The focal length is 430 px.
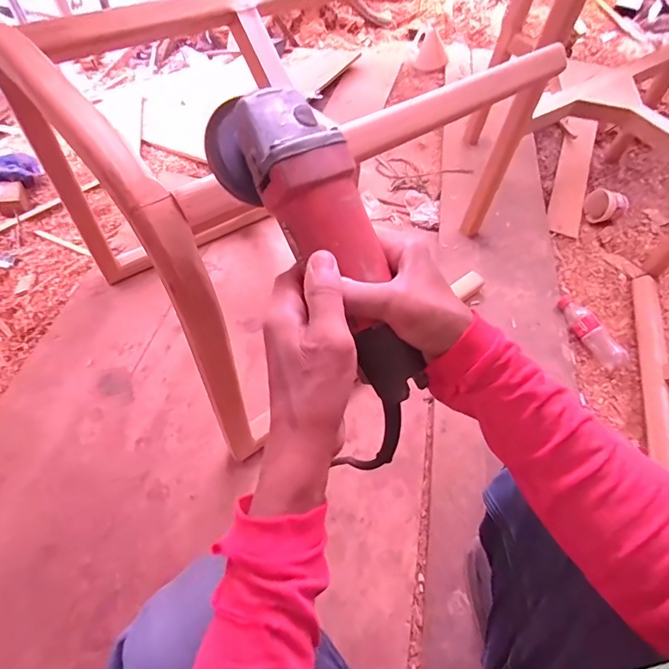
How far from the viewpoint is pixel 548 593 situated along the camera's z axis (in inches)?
14.57

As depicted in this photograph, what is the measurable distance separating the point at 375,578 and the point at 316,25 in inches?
89.68

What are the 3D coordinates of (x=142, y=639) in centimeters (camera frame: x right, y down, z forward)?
(-14.8, 23.6, 33.0)

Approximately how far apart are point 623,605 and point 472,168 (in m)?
1.358

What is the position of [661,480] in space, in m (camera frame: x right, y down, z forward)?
(0.225, 0.101, 0.293)

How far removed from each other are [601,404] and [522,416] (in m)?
0.776

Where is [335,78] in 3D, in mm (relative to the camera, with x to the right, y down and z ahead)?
(6, -1012, 1685)

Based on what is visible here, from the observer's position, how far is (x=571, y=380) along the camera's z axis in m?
0.955

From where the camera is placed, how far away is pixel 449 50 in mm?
1883

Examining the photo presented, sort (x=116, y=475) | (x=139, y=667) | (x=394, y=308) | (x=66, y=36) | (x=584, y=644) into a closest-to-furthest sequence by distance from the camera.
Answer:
(x=394, y=308) < (x=139, y=667) < (x=584, y=644) < (x=66, y=36) < (x=116, y=475)

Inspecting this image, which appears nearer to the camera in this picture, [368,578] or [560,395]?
[560,395]

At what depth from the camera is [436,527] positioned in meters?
0.744

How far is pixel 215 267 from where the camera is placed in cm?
108.3

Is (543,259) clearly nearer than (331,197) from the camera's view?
No

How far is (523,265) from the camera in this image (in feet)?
3.755

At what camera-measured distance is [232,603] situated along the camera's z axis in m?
0.234

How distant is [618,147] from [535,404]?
1.606 meters

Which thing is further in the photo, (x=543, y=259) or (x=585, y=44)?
(x=585, y=44)

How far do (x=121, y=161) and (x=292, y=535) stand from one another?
346mm

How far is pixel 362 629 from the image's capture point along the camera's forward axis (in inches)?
26.26

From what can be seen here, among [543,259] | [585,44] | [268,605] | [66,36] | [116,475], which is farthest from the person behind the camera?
[585,44]

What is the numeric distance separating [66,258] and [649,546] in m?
1.247

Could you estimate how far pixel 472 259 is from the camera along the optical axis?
114.5 cm
